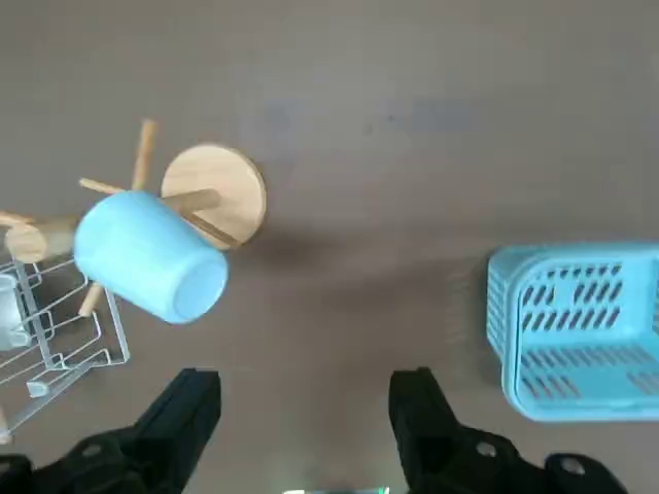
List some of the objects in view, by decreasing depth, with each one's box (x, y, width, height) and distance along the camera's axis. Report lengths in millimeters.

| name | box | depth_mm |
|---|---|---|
| white wire dish rack | [0, 259, 130, 184] | 634 |
| blue plastic basket | [487, 243, 172, 179] | 593 |
| wooden mug tree | [0, 119, 267, 198] | 559 |
| white cup | [0, 274, 31, 77] | 481 |
| light blue cup | [73, 191, 156, 132] | 252 |

